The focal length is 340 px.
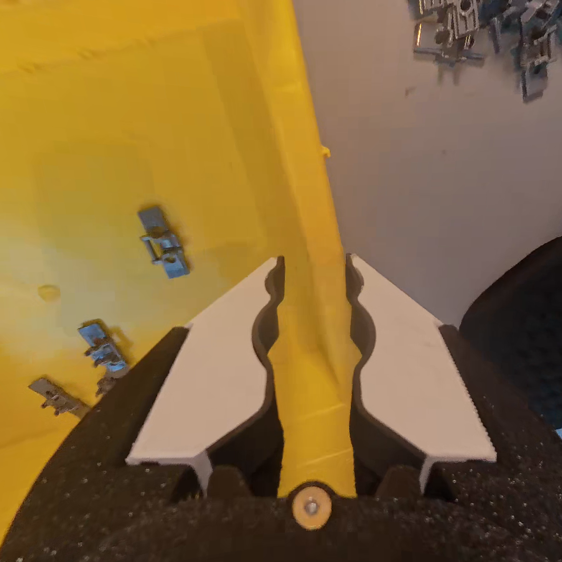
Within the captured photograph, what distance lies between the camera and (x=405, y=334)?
0.089 metres

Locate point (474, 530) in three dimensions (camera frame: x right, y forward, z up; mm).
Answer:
(29, 45, -37)

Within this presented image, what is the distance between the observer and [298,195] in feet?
0.451

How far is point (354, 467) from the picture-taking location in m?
0.156

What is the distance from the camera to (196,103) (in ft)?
0.538

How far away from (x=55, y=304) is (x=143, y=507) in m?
0.176

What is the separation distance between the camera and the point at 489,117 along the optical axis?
0.573 ft

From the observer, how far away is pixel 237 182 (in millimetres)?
179

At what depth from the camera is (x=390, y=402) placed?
0.230ft

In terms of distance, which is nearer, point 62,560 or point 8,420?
point 62,560

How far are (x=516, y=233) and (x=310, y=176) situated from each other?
16.2cm

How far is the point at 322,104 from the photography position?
169 mm

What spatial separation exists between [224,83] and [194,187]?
4.9 cm

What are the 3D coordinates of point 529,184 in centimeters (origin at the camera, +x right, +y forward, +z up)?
(15.5, 19.2, 6.0)

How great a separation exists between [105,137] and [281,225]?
9.0 cm
